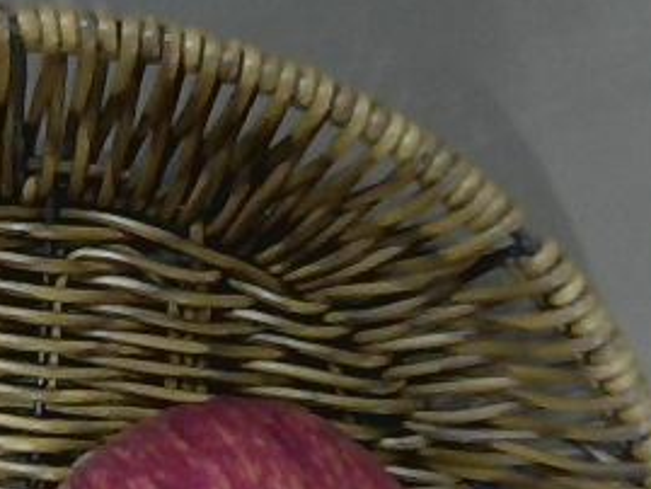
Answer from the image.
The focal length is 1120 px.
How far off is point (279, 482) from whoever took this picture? About 167 mm.
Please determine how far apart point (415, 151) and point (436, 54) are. About 39 mm.
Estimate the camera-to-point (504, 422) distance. About 224 mm.
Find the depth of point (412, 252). About 214 mm.
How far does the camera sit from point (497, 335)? About 218 mm.
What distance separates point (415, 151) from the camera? About 192 mm.
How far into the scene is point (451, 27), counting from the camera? About 224 mm.
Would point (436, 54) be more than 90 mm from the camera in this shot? Yes.
